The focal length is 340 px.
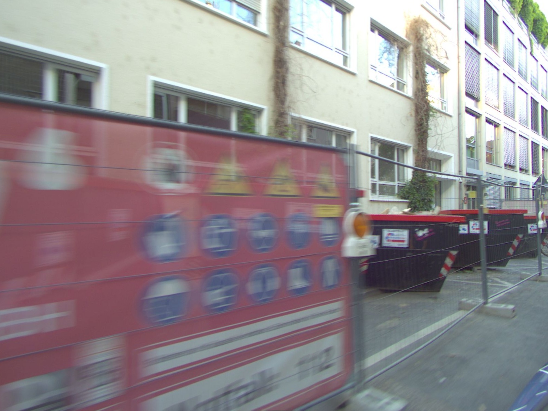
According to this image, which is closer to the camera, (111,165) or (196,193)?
(111,165)

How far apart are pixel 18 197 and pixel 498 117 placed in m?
22.9

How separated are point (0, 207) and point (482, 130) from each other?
20.9 m

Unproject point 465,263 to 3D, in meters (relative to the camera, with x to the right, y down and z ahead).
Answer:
(5.06, 1.48, 8.94)

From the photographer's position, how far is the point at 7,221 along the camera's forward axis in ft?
4.64

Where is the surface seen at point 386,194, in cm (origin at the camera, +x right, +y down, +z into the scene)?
(470, -46, 1411)

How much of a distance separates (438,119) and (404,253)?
10582mm

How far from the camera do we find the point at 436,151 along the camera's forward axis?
47.2 feet

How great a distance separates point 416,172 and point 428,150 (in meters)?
0.96

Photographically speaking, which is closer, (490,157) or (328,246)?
(328,246)

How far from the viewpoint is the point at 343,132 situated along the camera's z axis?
10685mm

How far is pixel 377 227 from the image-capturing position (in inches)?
235

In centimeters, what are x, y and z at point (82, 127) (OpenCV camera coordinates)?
(-89, -35, 159)

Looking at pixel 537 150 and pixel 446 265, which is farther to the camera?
pixel 537 150

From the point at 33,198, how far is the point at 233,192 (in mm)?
973

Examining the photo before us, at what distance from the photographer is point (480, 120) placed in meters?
17.9

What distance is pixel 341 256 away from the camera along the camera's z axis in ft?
33.5

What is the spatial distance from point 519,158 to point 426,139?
13369 mm

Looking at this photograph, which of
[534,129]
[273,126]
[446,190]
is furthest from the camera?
[534,129]

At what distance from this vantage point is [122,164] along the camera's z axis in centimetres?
170

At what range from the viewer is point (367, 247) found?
5.97 metres

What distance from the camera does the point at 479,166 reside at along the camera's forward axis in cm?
1773

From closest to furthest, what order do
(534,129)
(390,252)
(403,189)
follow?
(390,252) → (403,189) → (534,129)
